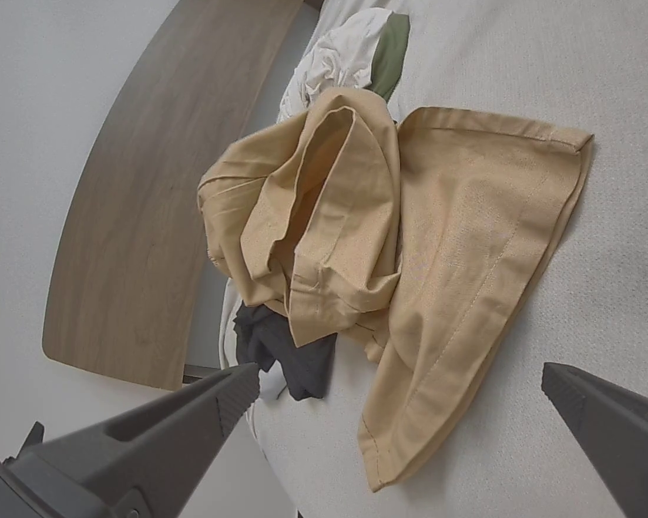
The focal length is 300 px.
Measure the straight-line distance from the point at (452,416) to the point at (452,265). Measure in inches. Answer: 3.0 in
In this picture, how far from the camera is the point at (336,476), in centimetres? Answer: 25.3 cm
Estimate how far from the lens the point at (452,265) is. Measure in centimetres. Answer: 14.5 cm
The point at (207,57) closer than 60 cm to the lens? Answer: no
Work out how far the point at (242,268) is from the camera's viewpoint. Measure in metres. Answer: 0.311 m
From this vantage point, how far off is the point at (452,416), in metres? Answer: 0.133 m
